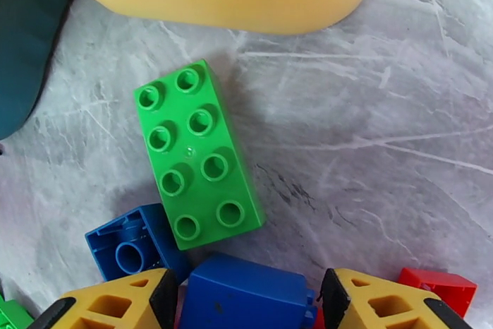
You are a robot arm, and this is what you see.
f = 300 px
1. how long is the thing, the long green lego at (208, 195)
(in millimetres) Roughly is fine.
62 mm
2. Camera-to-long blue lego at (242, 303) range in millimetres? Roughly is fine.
78 mm
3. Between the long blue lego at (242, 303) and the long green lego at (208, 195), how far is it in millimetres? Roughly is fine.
38 mm
